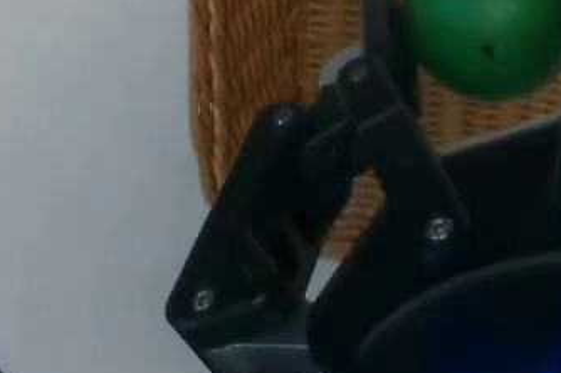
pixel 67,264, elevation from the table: 0.0 inches
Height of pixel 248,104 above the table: 1.6 inches
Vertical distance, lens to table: 15.5 inches
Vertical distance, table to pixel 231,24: 2.0 inches
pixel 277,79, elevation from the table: 0.8 inches
